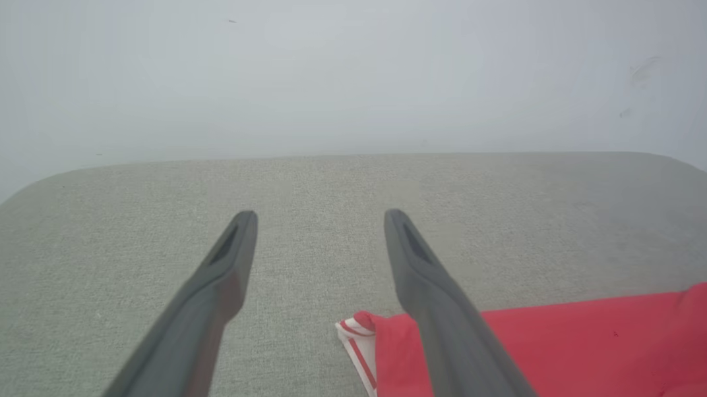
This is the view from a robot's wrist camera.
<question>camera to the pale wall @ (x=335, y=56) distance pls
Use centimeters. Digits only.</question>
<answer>55.7</answer>
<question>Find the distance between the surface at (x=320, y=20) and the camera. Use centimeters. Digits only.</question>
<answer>52.0</answer>
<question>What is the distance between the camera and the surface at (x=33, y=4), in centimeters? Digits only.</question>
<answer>42.3</answer>
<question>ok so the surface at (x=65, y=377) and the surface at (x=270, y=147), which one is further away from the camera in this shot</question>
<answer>surface at (x=270, y=147)</answer>
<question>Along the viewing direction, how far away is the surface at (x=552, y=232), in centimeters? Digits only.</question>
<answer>36.1</answer>
